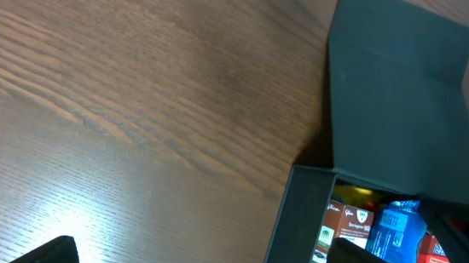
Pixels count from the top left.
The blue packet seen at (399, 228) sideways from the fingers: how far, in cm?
Maybe 19.6 cm right.
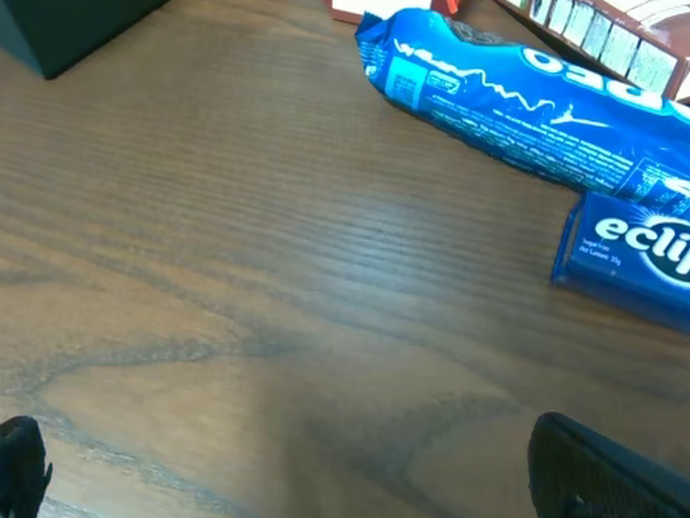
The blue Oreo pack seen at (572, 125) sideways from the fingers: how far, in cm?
Maybe 11.7 cm right.
